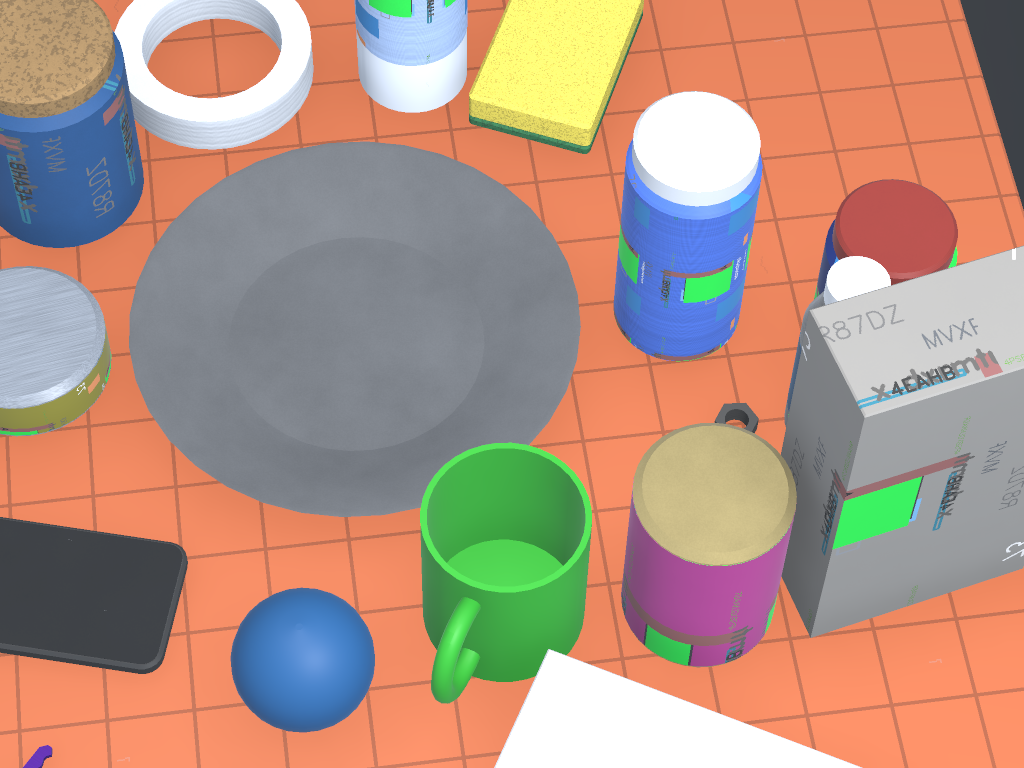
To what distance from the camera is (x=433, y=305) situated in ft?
4.43

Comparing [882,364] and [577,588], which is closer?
[882,364]

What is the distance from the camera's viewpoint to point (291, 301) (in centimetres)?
135.1

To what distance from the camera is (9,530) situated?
127.1cm

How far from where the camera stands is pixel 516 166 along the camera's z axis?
1405mm

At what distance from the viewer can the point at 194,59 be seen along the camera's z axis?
144.2cm

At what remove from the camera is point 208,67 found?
4.720 ft

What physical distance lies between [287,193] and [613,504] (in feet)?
0.81

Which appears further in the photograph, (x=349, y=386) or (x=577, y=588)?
(x=349, y=386)

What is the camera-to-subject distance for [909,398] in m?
1.09

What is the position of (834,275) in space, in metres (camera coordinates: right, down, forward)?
(0.151, -0.051, 1.221)

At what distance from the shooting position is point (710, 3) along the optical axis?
1.47 meters

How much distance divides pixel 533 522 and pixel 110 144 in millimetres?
290

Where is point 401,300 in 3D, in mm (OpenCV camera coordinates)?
(-57, -43, 1353)

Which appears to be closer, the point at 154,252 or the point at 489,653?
the point at 489,653

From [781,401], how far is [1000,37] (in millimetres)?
359

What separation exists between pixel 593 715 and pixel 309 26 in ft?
1.52
